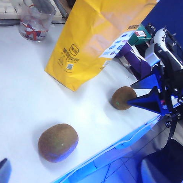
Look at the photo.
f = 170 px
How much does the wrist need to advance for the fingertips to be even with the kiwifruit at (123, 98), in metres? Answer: Roughly 0.31 metres.
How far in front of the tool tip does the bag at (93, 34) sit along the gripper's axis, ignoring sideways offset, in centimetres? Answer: Roughly 26 centimetres.
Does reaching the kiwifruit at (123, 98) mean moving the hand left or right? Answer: Right.
